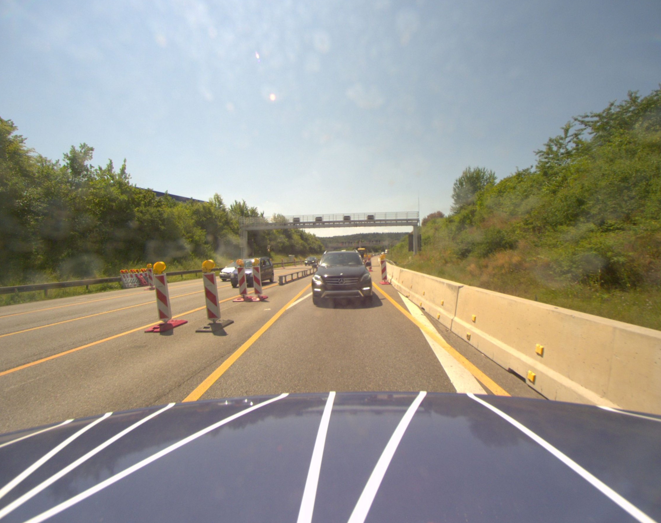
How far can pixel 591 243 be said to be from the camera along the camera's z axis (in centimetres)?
742

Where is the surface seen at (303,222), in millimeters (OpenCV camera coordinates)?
(-3974, -5796, 39688)

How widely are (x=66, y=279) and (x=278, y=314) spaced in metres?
18.0

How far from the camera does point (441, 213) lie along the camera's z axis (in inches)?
3098

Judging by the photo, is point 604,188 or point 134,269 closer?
point 604,188

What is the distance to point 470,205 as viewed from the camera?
34.4 m

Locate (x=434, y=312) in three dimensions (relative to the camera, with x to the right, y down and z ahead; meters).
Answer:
(2.46, 1.21, 6.33)

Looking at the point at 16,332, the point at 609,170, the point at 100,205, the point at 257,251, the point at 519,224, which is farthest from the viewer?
the point at 257,251

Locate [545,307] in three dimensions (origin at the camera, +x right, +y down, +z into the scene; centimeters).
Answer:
(581, 124, 721)

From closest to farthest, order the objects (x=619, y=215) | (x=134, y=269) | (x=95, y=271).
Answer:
1. (x=619, y=215)
2. (x=95, y=271)
3. (x=134, y=269)

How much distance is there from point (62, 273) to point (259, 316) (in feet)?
60.2

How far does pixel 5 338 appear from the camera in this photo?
263 inches

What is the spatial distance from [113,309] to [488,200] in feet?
115

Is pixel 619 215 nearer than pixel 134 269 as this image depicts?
Yes

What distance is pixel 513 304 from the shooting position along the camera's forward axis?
25.7 ft

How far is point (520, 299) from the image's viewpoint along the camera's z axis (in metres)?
8.96

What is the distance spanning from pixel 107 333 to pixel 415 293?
327 inches

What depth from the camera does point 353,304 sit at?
900 cm

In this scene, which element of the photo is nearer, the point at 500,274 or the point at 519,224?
the point at 500,274

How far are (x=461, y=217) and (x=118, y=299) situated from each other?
98.6 feet

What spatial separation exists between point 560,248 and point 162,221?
113 ft

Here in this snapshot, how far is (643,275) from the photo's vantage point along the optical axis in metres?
6.70

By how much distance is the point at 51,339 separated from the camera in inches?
250
